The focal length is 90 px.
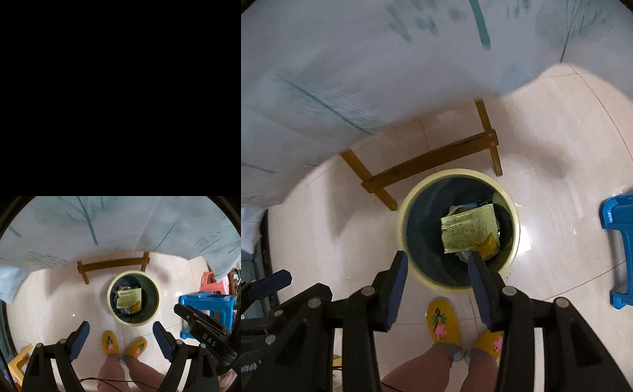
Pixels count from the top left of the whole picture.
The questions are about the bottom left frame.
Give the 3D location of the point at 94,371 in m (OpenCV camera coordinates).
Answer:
(-0.213, 0.612, 0.578)

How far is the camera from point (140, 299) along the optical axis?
0.55 meters

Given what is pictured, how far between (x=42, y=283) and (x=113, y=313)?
2.215 feet

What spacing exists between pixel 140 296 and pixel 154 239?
435 millimetres

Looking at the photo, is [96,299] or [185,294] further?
[185,294]

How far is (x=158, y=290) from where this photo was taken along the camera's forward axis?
1.280 ft

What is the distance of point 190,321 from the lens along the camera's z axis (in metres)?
0.10

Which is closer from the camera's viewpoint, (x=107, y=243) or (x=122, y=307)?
(x=107, y=243)

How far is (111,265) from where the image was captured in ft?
1.57

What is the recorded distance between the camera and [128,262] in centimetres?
48.5

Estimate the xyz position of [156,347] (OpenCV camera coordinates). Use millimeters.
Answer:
(292, 396, 636)

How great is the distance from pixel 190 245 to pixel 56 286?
776mm

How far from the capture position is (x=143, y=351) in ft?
1.93

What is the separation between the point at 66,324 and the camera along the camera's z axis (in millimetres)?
578

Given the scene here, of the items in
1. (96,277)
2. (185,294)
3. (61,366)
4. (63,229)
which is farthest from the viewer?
(185,294)

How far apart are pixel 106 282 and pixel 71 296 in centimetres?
26.3

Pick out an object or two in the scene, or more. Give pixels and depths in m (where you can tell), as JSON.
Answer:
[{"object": "tablecloth", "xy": [105, 226], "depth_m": 0.083}, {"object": "round bin", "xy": [133, 323], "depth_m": 0.381}, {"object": "blue stool", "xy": [211, 301]}, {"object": "orange stool", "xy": [211, 285]}, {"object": "pale tiled floor", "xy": [60, 304], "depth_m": 0.580}]

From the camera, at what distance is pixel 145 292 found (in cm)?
51.7
